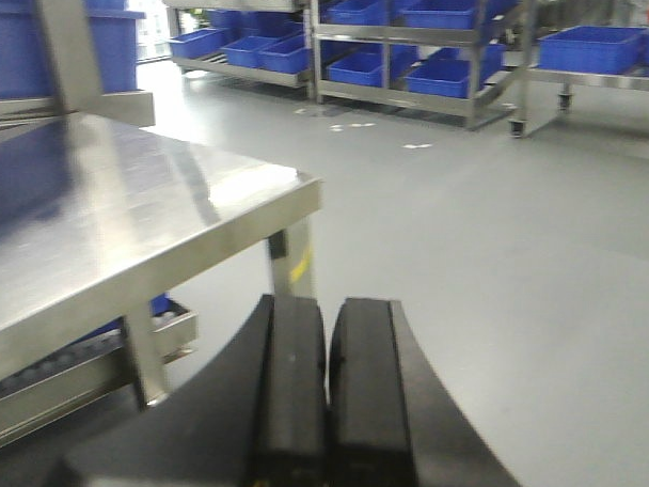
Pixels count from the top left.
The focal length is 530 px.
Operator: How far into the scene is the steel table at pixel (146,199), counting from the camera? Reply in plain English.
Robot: The z-distance from the camera to the steel table at pixel (146,199) is 56.1 cm.
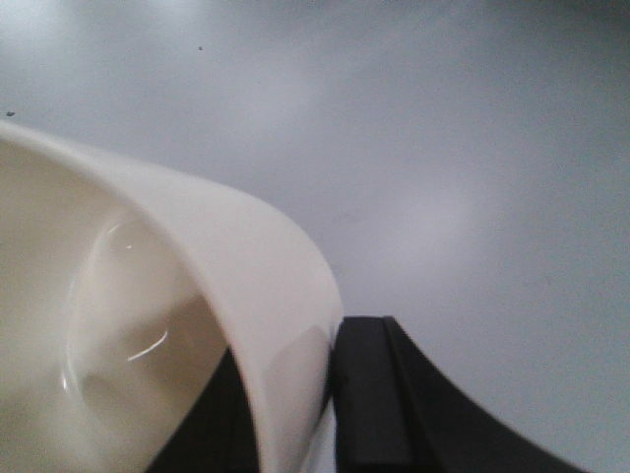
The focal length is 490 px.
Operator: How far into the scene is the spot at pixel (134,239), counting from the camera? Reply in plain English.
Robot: The z-distance from the camera to the spot at pixel (134,239) is 16.0 cm.
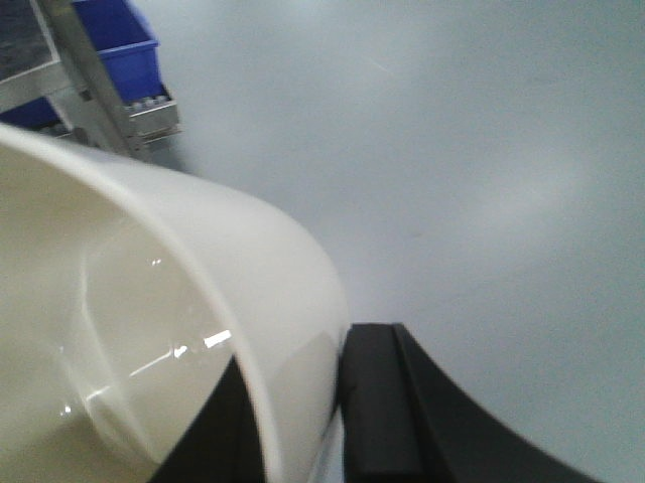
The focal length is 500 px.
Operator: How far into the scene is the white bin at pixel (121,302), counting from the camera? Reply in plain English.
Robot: The z-distance from the camera to the white bin at pixel (121,302) is 17.9 cm.
